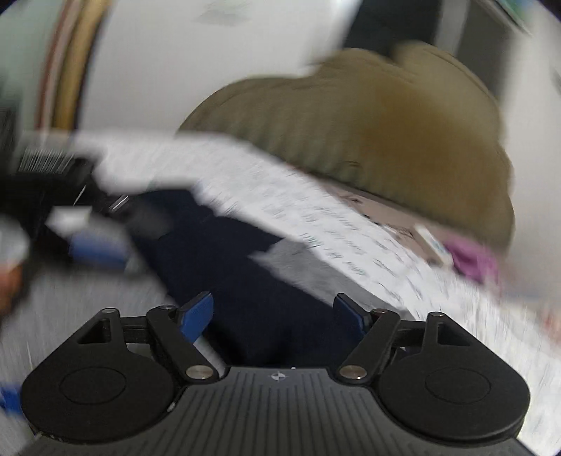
From the camera's viewpoint, the farther of the spot at x=86, y=274 and the spot at x=152, y=182 is the spot at x=152, y=182.
Straight-line distance, the spot at x=152, y=182 to the spot at x=471, y=171: 1.295 m.
Between the spot at x=324, y=245 and the spot at x=444, y=186, the nearer to the camera turns out to be the spot at x=324, y=245.
From the look of it, the spot at x=195, y=73 is 0.758 m from the camera.
In this image, the depth of the spot at x=482, y=221 is roughly 1.134 m.
